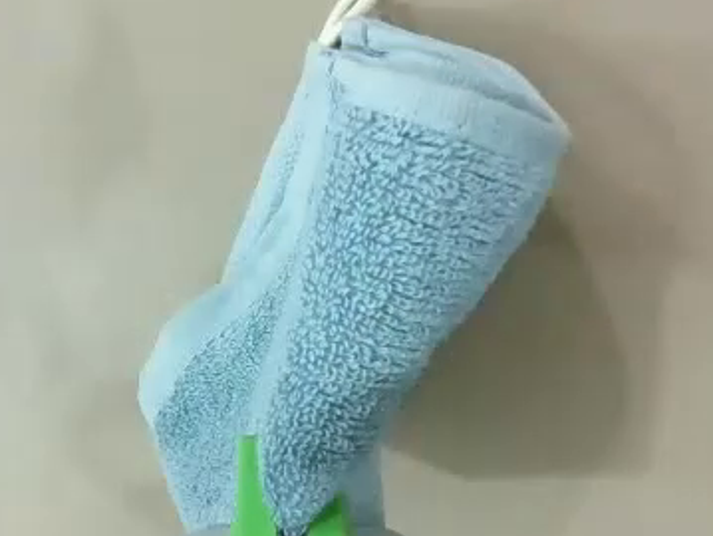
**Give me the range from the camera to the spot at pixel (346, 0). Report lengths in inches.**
It's 10.0 in away.

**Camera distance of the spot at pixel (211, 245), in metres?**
Its depth is about 0.310 m.

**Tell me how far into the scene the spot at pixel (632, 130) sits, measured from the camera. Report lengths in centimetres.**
It's about 21.0 cm away.

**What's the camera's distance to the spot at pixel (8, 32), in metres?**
About 0.381 m.

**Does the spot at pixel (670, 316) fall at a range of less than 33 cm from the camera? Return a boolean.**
True

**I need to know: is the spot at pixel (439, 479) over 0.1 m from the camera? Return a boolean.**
True

